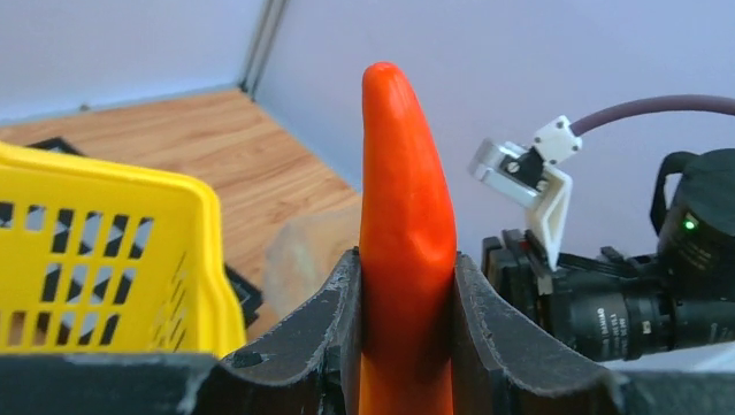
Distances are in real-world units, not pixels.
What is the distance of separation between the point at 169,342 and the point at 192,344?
2.72 inches

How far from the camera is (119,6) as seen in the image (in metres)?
0.68

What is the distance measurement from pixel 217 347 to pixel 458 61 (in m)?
0.60

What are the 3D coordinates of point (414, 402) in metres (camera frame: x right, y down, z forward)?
(0.012, 0.048, 0.120)

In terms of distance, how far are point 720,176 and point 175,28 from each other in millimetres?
761

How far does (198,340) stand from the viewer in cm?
27.9

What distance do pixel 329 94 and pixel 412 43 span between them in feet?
0.62

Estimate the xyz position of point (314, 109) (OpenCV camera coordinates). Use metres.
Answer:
(-0.094, -0.180, 0.925)

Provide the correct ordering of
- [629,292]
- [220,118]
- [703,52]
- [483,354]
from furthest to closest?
[220,118] → [703,52] → [629,292] → [483,354]

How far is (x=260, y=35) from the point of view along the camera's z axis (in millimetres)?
916

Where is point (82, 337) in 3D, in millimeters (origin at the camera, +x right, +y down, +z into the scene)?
(-236, 108, 435)

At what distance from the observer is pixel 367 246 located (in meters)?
0.12

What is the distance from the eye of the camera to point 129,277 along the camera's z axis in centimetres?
45.3

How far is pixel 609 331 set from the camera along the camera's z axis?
252 millimetres

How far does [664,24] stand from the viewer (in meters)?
0.58

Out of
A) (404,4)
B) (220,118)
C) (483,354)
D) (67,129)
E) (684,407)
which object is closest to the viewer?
(684,407)

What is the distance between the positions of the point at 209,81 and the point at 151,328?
1.999ft

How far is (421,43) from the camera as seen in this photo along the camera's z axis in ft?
2.52

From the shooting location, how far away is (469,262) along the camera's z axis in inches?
5.20

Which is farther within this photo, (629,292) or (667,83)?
(667,83)

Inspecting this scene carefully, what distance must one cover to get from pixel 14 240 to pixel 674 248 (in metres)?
0.39

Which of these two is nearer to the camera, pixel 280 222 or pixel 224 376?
pixel 224 376

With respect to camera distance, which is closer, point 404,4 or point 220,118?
point 404,4
